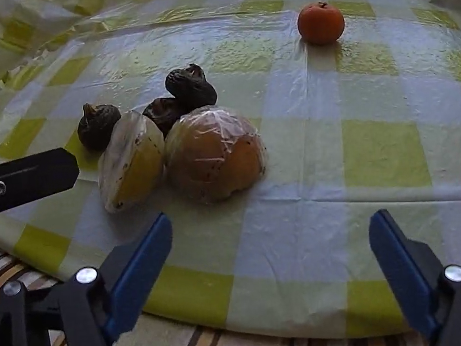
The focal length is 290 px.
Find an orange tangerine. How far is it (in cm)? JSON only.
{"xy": [321, 23], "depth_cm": 25.4}
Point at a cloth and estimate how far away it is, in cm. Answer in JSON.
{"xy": [416, 158], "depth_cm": 17.6}
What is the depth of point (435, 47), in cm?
26.6
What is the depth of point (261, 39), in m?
0.29
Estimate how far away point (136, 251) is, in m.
0.08
